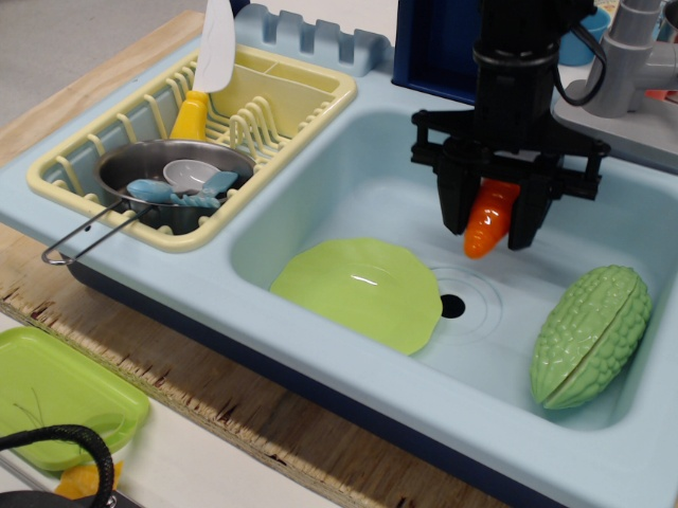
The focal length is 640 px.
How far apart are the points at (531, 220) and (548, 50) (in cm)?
8.8
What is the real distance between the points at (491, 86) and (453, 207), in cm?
7.5
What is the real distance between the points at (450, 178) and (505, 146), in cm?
3.7
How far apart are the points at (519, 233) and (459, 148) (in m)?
0.06
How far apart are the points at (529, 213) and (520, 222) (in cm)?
0.9
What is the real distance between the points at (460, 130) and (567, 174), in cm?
5.9
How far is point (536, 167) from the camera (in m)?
0.34
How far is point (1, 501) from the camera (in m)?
0.26
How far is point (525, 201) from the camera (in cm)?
33.5
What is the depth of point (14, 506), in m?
0.26
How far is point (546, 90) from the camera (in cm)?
32.6
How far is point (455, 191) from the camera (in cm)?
35.4
